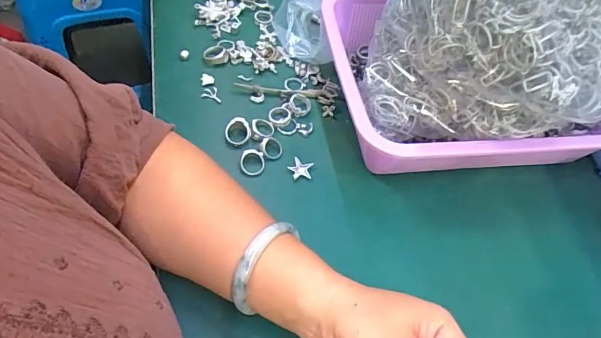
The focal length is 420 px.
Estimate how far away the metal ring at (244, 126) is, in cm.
42.3
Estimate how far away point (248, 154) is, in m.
0.407
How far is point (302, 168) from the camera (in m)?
0.413
